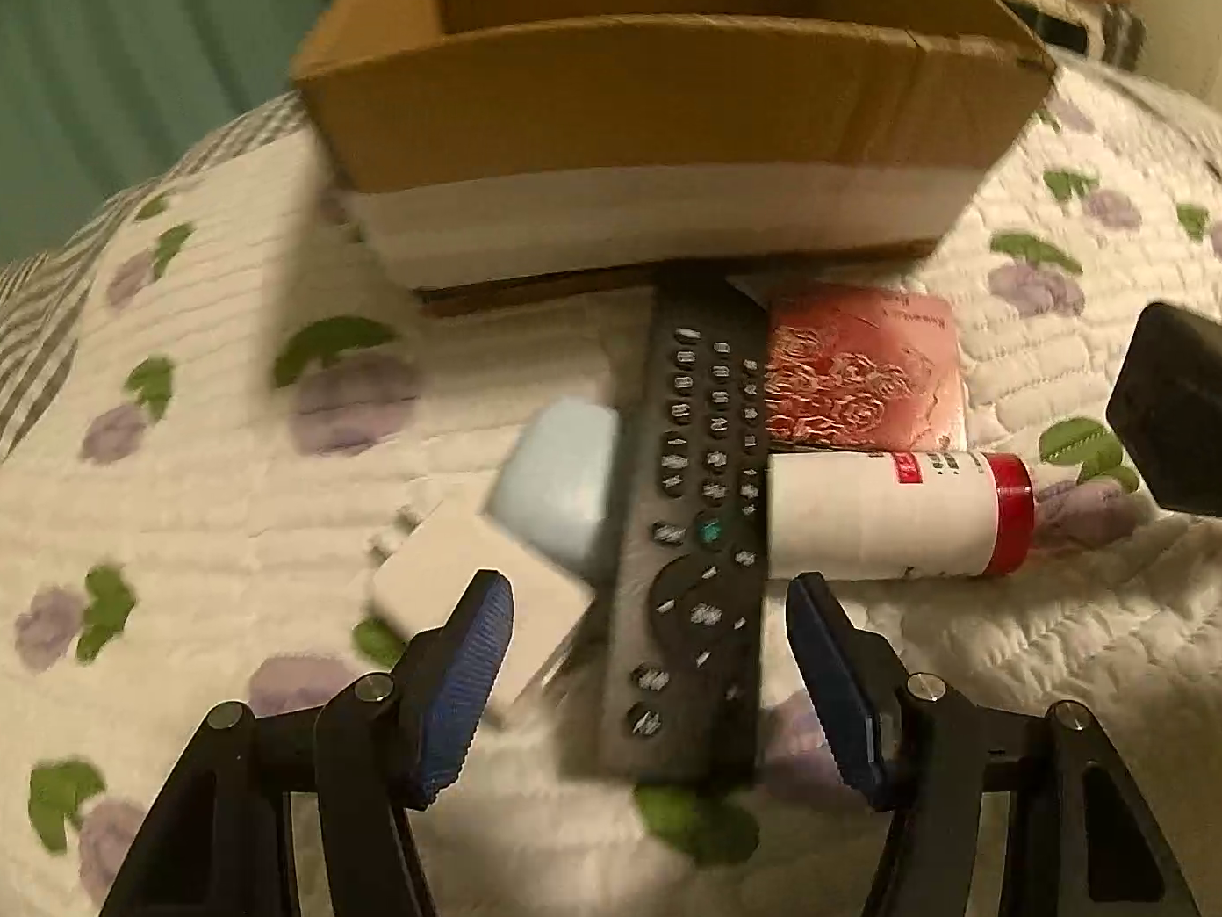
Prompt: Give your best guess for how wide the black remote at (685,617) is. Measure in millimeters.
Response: 35

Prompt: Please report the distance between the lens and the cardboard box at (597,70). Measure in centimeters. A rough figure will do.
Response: 9

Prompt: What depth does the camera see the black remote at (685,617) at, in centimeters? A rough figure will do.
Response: 12

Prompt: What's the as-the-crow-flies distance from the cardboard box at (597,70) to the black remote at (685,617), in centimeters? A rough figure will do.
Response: 12

